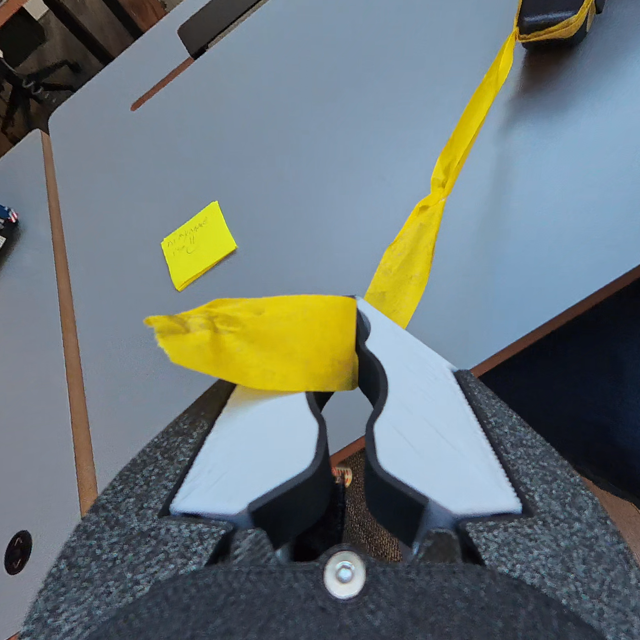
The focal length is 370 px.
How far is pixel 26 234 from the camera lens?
578 mm

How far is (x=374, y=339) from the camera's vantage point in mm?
106

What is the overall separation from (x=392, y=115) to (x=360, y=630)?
40.1cm

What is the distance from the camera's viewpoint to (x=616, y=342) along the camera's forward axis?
29.9 centimetres

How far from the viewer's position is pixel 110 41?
108.43 inches

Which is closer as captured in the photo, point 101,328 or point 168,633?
point 168,633

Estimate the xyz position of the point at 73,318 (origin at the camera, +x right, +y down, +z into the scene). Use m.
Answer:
(-0.281, 0.000, 0.455)

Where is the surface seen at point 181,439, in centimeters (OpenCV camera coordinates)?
(-2.8, 2.5, 7.8)

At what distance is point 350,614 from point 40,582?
414 mm

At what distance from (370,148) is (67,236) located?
0.42 metres

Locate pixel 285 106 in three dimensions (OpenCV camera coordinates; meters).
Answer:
(-0.036, -0.242, 0.436)

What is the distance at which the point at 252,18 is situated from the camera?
538mm

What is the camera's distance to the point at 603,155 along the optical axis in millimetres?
259

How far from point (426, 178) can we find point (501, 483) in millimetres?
302

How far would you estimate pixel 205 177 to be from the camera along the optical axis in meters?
0.45

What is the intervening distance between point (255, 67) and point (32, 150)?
44.3cm

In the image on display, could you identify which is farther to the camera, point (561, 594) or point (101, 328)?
point (101, 328)

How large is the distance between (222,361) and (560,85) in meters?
0.36

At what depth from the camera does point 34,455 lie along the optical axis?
0.39 metres

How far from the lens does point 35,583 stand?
1.083ft
